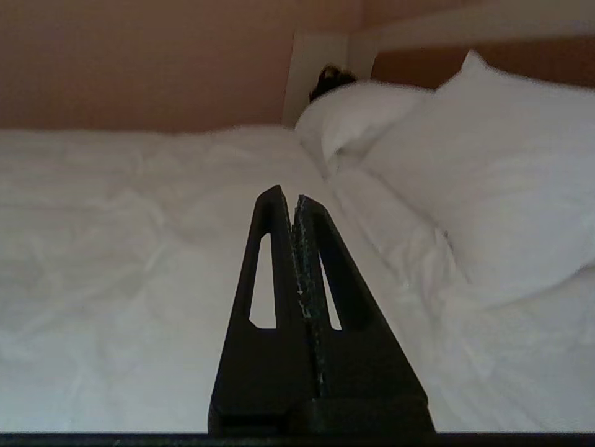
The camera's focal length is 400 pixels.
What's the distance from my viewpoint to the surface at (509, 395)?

Maybe 50.9 centimetres.

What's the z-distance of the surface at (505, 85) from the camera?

The surface at (505, 85) sits about 79.3 centimetres away.

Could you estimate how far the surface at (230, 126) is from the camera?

I'd estimate 232.7 centimetres.

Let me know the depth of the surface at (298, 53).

It's roughly 222.5 centimetres from the lens.

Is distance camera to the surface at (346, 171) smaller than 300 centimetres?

Yes

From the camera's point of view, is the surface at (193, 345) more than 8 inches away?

Yes

